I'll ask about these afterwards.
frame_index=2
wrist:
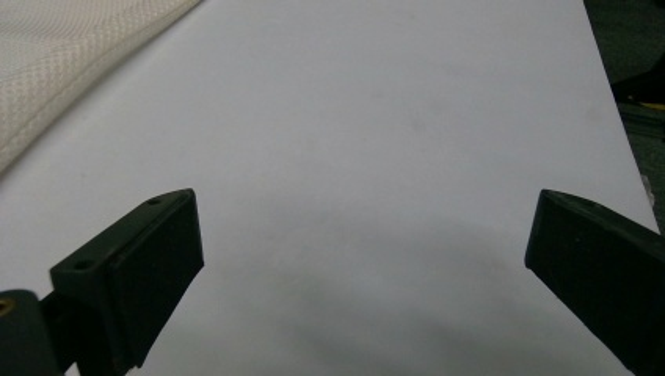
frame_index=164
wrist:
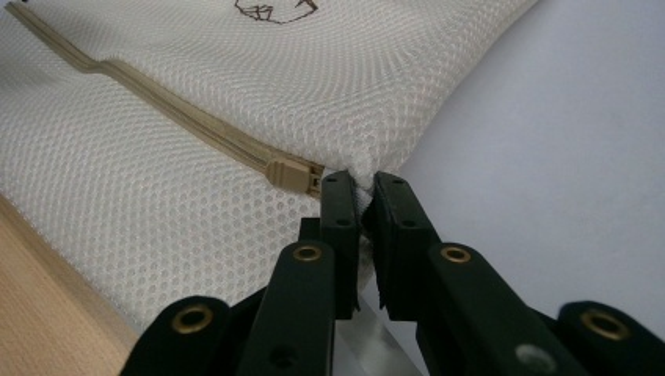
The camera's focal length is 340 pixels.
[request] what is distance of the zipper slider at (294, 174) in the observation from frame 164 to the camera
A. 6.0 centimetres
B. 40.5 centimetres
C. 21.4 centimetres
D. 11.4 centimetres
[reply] D
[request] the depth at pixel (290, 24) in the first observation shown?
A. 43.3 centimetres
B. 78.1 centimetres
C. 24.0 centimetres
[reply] C
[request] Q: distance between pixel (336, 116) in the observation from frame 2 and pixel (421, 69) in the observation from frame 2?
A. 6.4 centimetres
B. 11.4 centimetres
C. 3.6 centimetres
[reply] A
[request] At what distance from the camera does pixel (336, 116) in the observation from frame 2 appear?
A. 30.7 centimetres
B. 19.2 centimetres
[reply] B
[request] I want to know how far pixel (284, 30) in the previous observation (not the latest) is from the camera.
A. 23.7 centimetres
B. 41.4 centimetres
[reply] A
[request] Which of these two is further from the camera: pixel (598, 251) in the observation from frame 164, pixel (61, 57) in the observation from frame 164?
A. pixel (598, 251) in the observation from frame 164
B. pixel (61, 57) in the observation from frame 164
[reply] B
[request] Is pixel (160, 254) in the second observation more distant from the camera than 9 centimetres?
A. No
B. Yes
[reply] B
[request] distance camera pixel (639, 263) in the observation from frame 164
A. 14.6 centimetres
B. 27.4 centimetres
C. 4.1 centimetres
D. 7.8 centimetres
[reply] A
